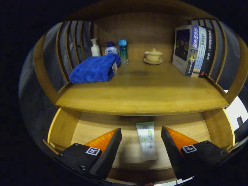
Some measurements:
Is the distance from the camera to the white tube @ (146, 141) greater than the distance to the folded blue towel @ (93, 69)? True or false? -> False
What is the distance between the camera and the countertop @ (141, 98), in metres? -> 0.18 metres
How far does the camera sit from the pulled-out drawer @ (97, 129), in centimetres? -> 25 centimetres
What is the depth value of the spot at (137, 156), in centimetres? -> 16 centimetres
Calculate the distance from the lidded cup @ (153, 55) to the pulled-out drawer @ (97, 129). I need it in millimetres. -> 381 millimetres
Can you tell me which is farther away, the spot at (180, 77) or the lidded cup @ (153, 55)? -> The lidded cup @ (153, 55)
